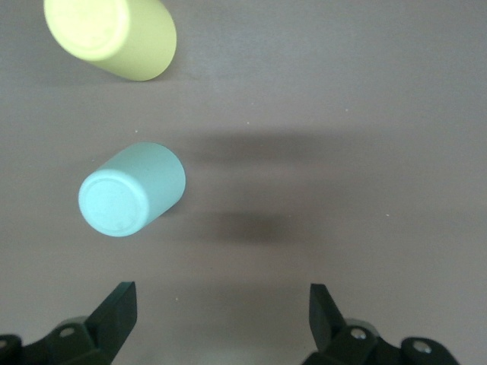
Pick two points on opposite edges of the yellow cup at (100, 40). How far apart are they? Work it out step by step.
Real span ≈ 9.7 cm
Edges: (55, 40), (176, 40)
Span in the image = 176 - 55 = 121 px
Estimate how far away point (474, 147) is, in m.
0.28
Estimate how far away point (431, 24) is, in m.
0.25
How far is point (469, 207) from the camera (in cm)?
29.8
